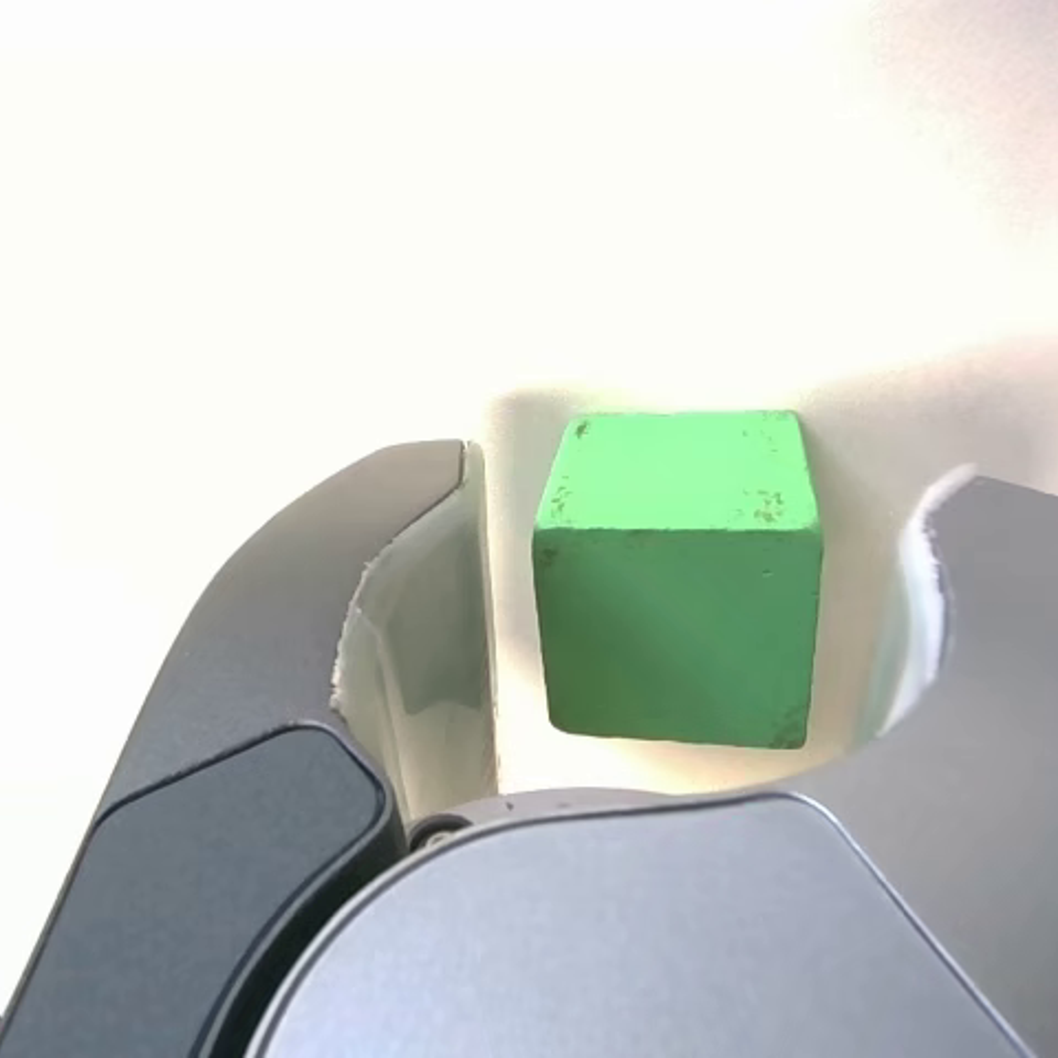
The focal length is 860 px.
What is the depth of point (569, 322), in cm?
14.8
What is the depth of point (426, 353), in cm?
15.7
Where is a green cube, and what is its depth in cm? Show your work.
Pixel: (679, 538)
Edge pixels: (534, 579), (818, 579)
Size in the image = 818 − 534 = 284 px
Physical size ≈ 3.7 cm
Depth = focal length × physical size / size in the image = 860 × 3.7 / 284 = 11.2 cm
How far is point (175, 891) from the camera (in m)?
0.06
